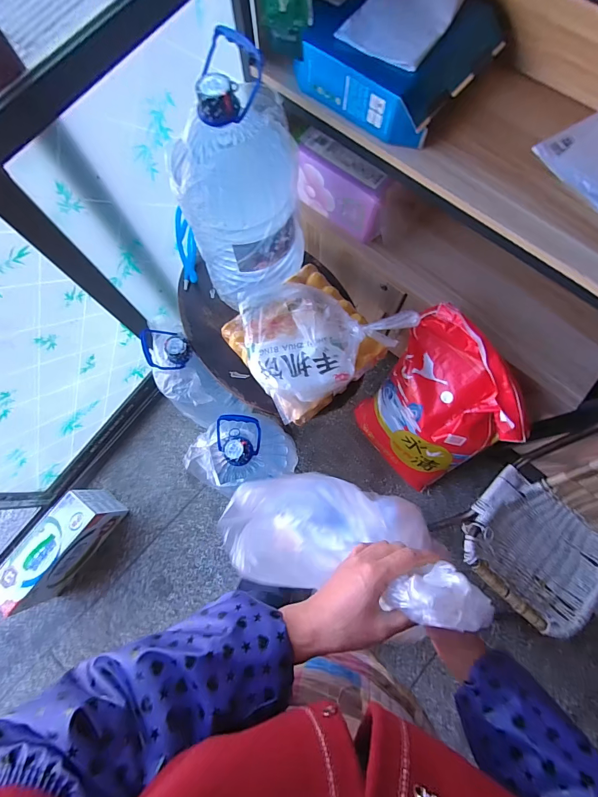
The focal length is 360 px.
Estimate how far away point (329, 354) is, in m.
0.746
